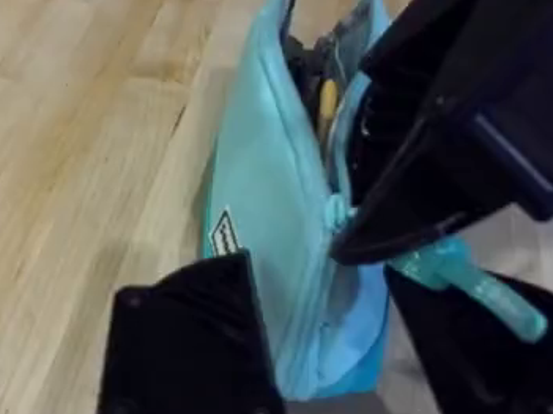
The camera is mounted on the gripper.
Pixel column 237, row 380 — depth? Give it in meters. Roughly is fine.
Close to 0.11 m.
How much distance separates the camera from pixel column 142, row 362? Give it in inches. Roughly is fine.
Roughly 5 in.
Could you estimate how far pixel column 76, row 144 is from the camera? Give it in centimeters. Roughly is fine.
35 cm from the camera.
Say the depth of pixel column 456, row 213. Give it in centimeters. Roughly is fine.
Around 15 cm.
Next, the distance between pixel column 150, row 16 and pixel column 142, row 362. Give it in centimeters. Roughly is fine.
Close to 38 cm.
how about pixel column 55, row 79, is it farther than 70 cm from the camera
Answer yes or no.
No
